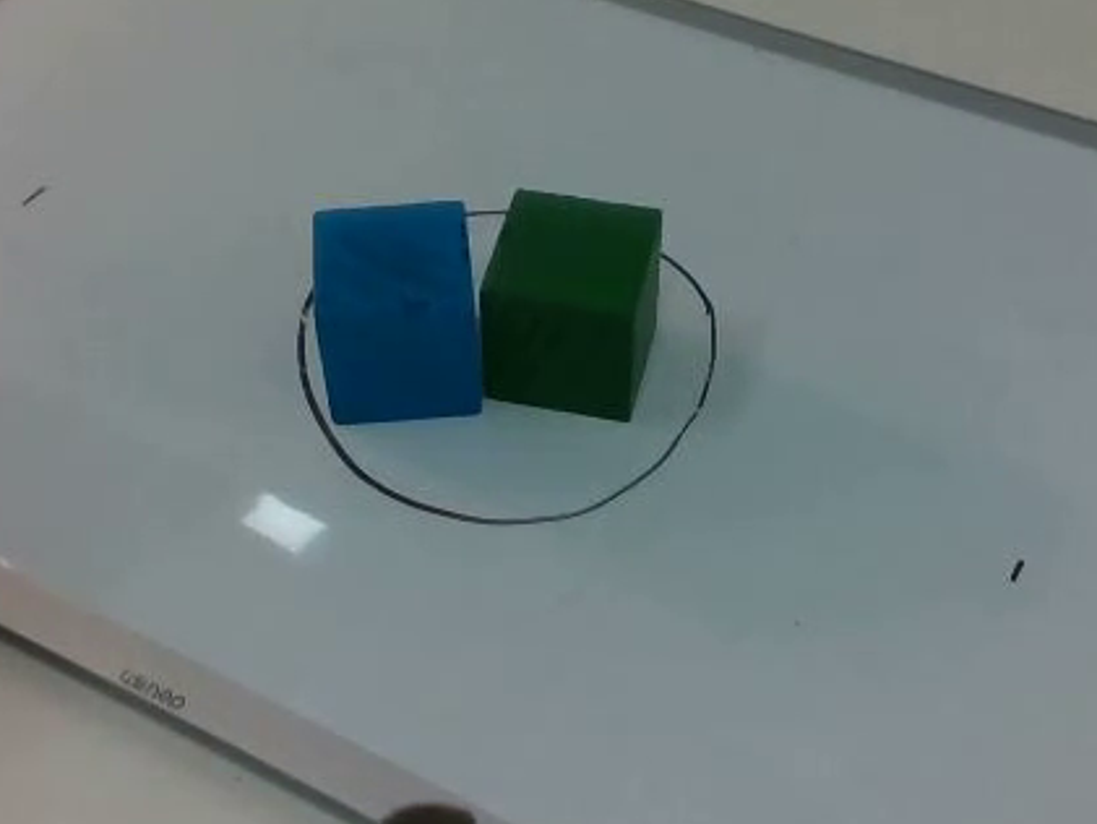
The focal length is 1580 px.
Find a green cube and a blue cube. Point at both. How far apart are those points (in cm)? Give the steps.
Green cube: at (571, 288), depth ≈ 48.1 cm
Blue cube: at (397, 324), depth ≈ 47.9 cm
Difference in the image plane ≈ 5.4 cm
Depth difference = 48.1 - 47.9 = 0.2 cm
Total distance = sqrt(difference in the image plane^2 + depth difference^2) = sqrt(5.4^2 + 0.2^2) = 5.4 cm
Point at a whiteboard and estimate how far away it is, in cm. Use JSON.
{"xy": [905, 697], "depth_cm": 44.6}
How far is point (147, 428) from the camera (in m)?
0.52
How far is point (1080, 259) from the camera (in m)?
0.57
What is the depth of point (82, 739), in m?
0.44
